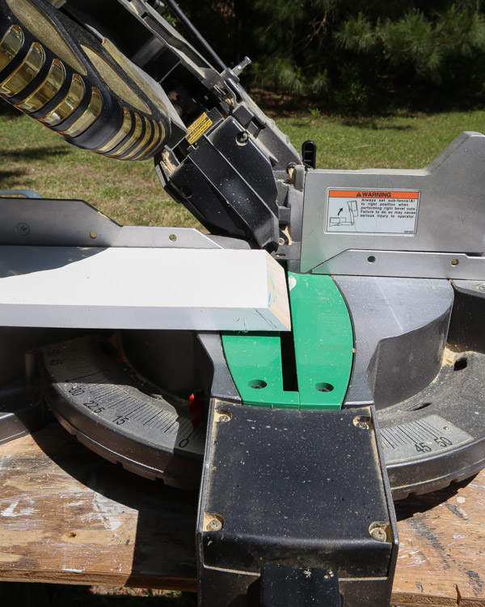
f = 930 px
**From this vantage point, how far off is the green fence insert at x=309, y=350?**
67.0 centimetres.

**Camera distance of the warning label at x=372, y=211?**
75.7 centimetres.

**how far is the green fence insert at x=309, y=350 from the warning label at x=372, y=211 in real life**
15.0 centimetres.

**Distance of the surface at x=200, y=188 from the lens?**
80.9 centimetres.

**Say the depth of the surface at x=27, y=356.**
74.2 centimetres.

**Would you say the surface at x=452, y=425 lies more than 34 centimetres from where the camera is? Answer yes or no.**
Yes.

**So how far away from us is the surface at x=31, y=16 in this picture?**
58.7 centimetres.

